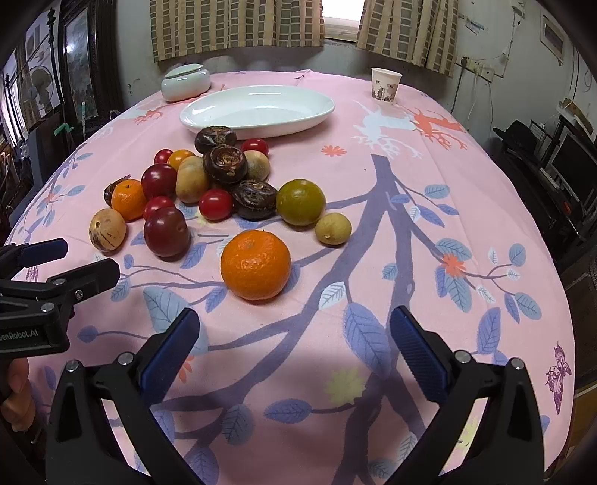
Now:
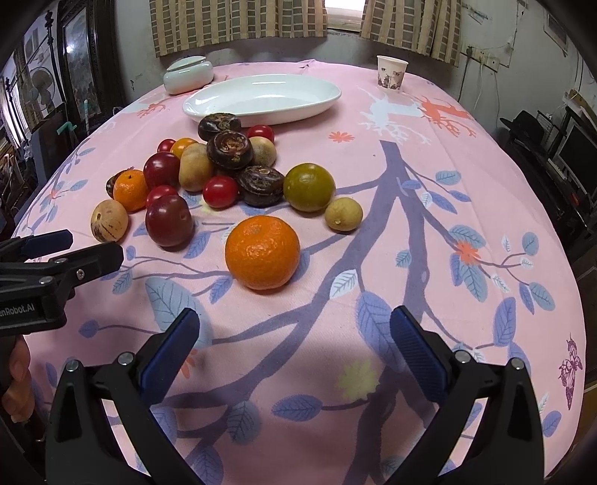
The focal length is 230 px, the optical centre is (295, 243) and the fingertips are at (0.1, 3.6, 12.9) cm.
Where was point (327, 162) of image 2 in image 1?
[318, 177]
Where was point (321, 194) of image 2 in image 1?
[312, 210]
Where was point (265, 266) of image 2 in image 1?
[258, 279]
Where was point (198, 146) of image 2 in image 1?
[194, 159]
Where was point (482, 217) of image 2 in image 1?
[469, 230]
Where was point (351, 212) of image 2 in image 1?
[340, 227]
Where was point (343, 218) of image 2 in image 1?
[332, 233]
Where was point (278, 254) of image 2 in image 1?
[270, 268]
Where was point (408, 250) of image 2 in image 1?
[394, 263]
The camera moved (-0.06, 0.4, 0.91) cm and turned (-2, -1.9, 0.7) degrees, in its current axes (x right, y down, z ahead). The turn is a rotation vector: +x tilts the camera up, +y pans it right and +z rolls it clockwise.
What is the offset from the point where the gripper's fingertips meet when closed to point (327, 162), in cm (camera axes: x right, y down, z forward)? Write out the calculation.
Same point in image 1: (318, 177)
Lens distortion: small
Corrected for the turn = (318, 177) rotated by (2, 1.9, -0.7) degrees = (325, 168)
Shift in y = 168 - 162 = 6 px, too small to triangulate
Depth by eye ≈ 23.1 cm
Right of the camera ≈ 3.4 cm
Down from the camera ≈ -8.6 cm
Offset = (right, down, depth) - fingertips = (3.4, -8.6, 23.1) - (0.1, 3.6, 12.9) = (3.3, -12.2, 10.2) cm
Is that point where the fingertips would close? no
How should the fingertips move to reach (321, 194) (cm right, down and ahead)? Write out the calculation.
Same point in image 1: (312, 210)
Lens distortion: small
Corrected for the turn = (312, 210) rotated by (2, 1.9, -0.7) degrees = (319, 201)
Shift in y = 201 - 194 = 7 px, too small to triangulate
Depth by eye ≈ 16.7 cm
Right of the camera = (x - centre x) × depth / focal length = (321 - 295) × 16.7 / 230 = 1.9 cm
Down from the camera = (y - centre y) × depth / focal length = (194 - 243) × 16.7 / 230 = -3.6 cm
Offset = (right, down, depth) - fingertips = (1.9, -3.6, 16.7) - (0.1, 3.6, 12.9) = (1.8, -7.2, 3.8) cm
Is that point where the fingertips would close? no
